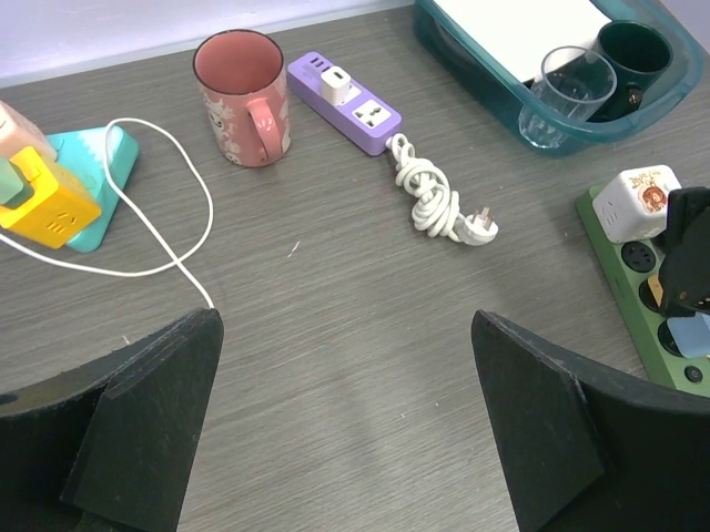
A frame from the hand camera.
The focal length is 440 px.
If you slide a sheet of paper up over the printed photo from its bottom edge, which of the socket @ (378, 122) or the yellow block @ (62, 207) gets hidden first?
The yellow block

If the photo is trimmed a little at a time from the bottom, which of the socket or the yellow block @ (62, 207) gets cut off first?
The yellow block

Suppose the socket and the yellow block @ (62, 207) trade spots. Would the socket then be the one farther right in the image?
No

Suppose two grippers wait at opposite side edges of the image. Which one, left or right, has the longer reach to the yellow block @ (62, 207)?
Right

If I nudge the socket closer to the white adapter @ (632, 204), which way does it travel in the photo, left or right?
Right

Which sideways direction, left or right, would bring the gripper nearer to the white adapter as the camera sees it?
Right

